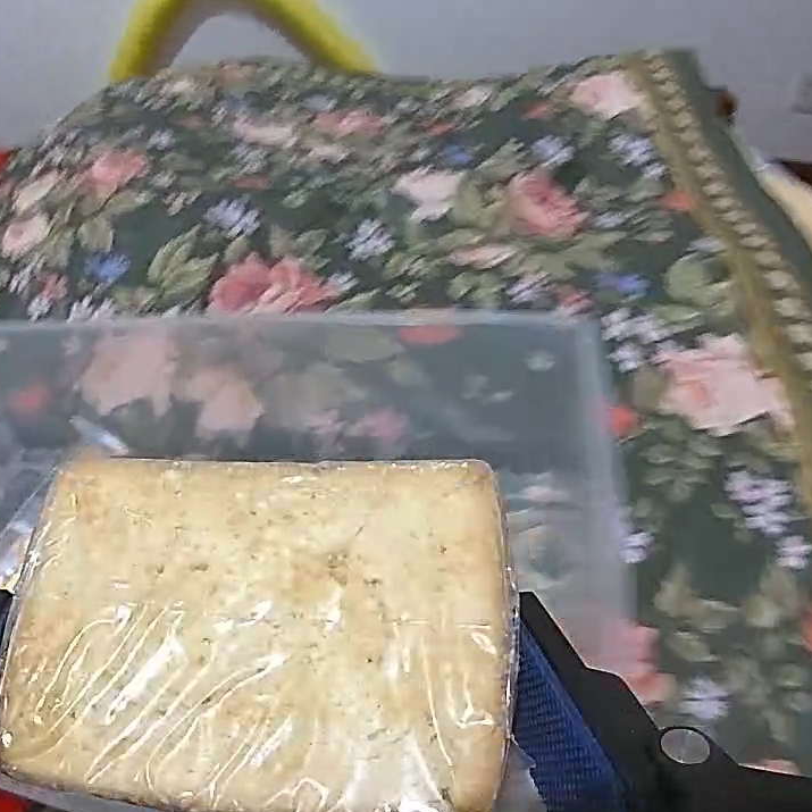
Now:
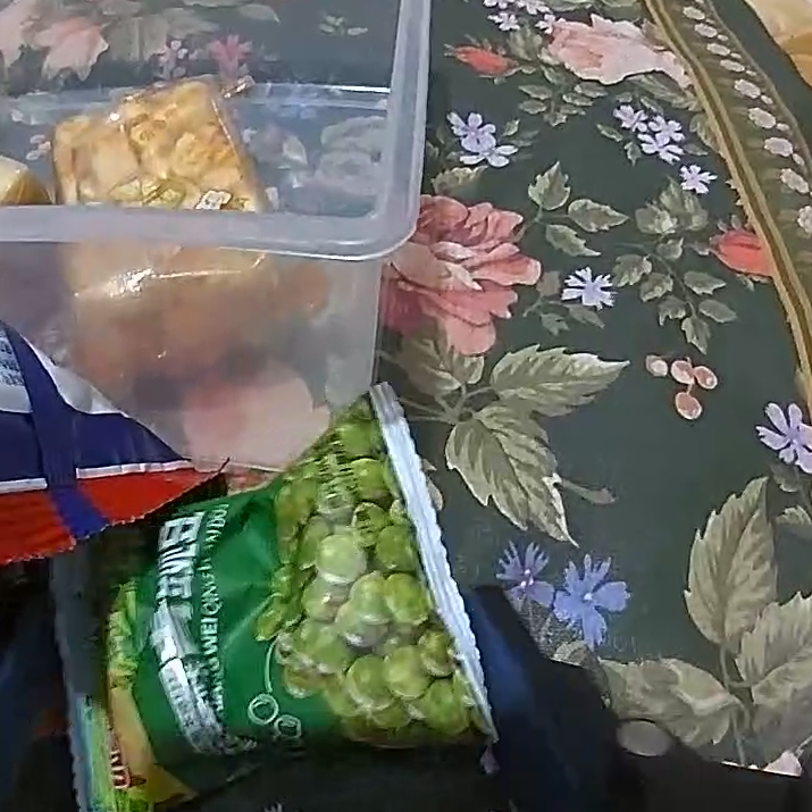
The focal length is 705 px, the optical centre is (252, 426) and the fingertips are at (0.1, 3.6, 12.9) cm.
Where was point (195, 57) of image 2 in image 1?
[353, 433]
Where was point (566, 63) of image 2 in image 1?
[682, 409]
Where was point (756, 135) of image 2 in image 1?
out of view
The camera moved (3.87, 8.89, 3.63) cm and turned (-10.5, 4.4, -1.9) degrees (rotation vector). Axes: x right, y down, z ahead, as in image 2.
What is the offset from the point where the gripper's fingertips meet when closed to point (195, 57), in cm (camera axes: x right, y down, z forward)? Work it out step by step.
In image 1: (353, 433)
Lens distortion: too large to triangulate
Estimated depth ≈ 22.6 cm
Right of the camera ≈ -2.0 cm
Down from the camera ≈ -13.2 cm
From the fingertips = (right, down, depth) - fingertips = (-2.0, -13.2, 22.6) - (0.1, 3.6, 12.9) = (-2.1, -16.8, 9.7) cm
Between the fingers? no
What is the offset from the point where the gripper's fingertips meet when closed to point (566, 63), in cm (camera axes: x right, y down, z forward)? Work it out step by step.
In image 1: (682, 409)
Lens distortion: too large to triangulate
Estimated depth ≈ 21.7 cm
Right of the camera ≈ 11.6 cm
Down from the camera ≈ -13.5 cm
From the fingertips = (right, down, depth) - fingertips = (11.6, -13.5, 21.7) - (0.1, 3.6, 12.9) = (11.5, -17.1, 8.8) cm
Between the fingers? no
